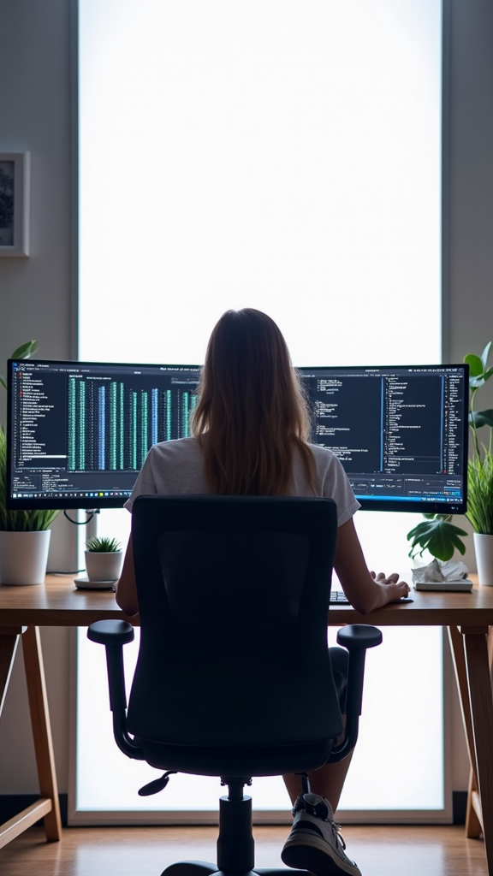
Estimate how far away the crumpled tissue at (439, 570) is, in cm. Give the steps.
Endpoints: (411, 570), (467, 570)
Real size ≈ 15.6 cm
Apparent size = 467 − 411 = 56 px
Focal length ≈ 800 px
Distance from the camera = focal length × real size ÷ apparent size = 800 × 15.6 ÷ 56 = 222.9 cm
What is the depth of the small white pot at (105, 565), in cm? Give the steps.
Endpoints: (85, 562), (122, 562)
Real size ≈ 10.4 cm
Apparent size = 122 − 85 = 37 px
Distance from the camera = focal length × real size ÷ apparent size = 800 × 10.4 ÷ 37 = 224.9 cm
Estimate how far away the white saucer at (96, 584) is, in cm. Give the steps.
Endpoints: (74, 583), (116, 583)
Real size ≈ 11.7 cm
Apparent size = 116 − 74 = 42 px
Distance from the camera = focal length × real size ÷ apparent size = 800 × 11.7 ÷ 42 = 222.9 cm
